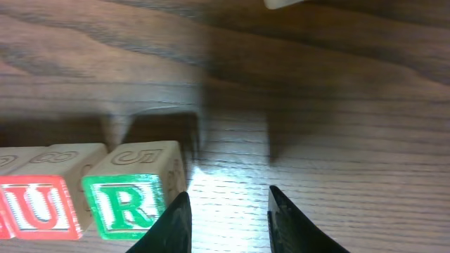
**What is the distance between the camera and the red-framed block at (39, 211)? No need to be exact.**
about 9 centimetres

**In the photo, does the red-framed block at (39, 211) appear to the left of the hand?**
yep

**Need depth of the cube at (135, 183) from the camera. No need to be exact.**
about 8 centimetres

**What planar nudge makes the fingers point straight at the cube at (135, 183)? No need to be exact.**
3 centimetres to the left / 2 centimetres up

